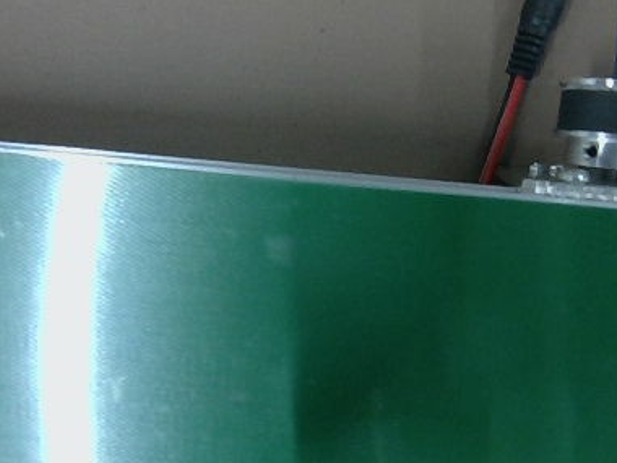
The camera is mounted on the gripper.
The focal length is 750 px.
Pixel (211, 132) or pixel (119, 259): which one is farther away from the camera? Tell me briefly. Answer: It's pixel (211, 132).
By what amount is pixel (396, 114) deeper than pixel (393, 454)? Tell me briefly. Answer: Something like 2.2 inches.
Camera-to-pixel (557, 200) range? Tell me briefly. Answer: 6.1 inches from the camera.
Distance between pixel (111, 169) and pixel (396, 114) please
Tell me briefly. Answer: I get 3.6 inches.
Straight-line distance, pixel (393, 454) to pixel (119, 259)? Tell me briefly. Answer: About 3.0 inches apart.
Give the depth of pixel (593, 257) relative to the camera. Tell me briefly. Answer: 6.1 inches from the camera.
Could you tell me how far apart pixel (211, 132) and pixel (557, 200) really are? Tell me briefly. Answer: Somewhere around 4.4 inches.
For this image, determine the depth of pixel (111, 169). Tell me briefly. Answer: I'd say 6.5 inches.
